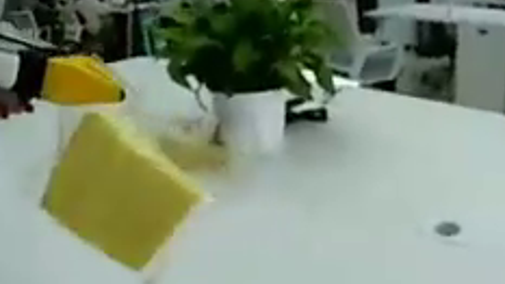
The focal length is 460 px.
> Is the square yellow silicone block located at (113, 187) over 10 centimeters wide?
no
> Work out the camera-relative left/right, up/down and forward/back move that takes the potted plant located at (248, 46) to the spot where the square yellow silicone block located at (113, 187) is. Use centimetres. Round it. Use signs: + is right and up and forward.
(-12, -18, -52)
